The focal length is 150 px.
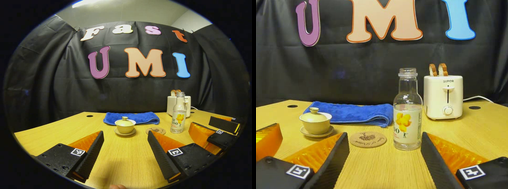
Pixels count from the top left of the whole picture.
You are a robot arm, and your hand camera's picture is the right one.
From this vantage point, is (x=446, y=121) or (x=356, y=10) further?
(x=356, y=10)

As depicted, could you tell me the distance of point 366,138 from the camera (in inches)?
15.24

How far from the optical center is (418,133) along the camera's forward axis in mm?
314

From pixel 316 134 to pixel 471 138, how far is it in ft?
1.337

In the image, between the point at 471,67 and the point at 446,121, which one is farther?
the point at 471,67

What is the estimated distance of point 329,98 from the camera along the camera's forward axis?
2.682 feet

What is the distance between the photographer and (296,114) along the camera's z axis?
54.1 cm

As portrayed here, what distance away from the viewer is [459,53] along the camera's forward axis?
639mm

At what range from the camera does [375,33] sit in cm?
66.9

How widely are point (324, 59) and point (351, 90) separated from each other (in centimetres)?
24.4

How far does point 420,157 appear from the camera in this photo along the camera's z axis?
0.283m

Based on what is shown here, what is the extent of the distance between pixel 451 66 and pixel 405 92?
486 mm

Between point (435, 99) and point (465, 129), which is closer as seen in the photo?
point (465, 129)

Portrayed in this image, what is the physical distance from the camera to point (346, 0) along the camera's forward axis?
639mm

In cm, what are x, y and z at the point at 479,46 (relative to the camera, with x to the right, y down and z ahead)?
(51.1, -26.4, 60.5)

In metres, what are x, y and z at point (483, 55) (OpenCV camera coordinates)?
(0.535, -0.209, 0.613)

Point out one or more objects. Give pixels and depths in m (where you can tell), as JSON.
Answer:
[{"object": "coaster", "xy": [368, 139], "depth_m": 0.375}, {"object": "water bottle", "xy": [407, 112]}]

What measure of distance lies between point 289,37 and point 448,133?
96.2cm
